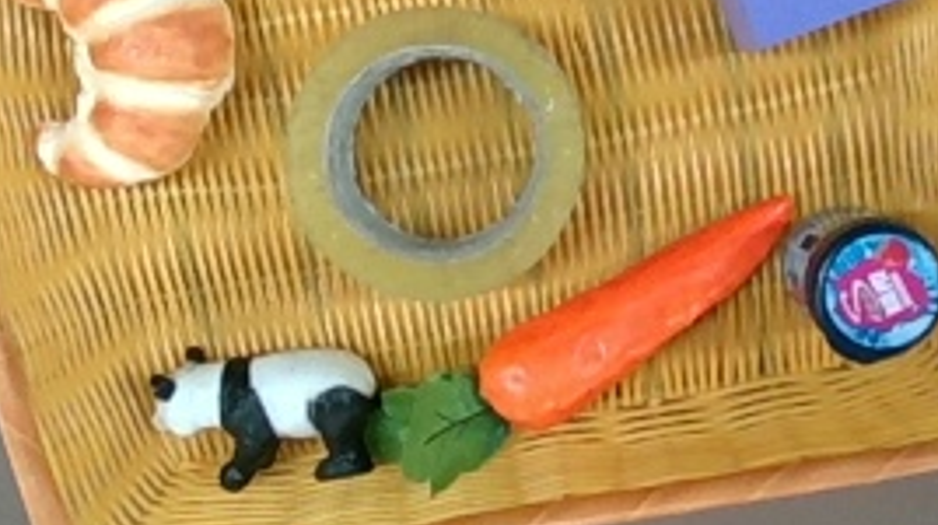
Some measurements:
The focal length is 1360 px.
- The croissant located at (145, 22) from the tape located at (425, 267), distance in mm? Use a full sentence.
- A string stretched from the croissant located at (145, 22) to the tape located at (425, 267) would measure 138 millimeters.
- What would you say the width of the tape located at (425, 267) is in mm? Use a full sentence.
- The span of the tape located at (425, 267) from edge to edge is 109 millimeters.
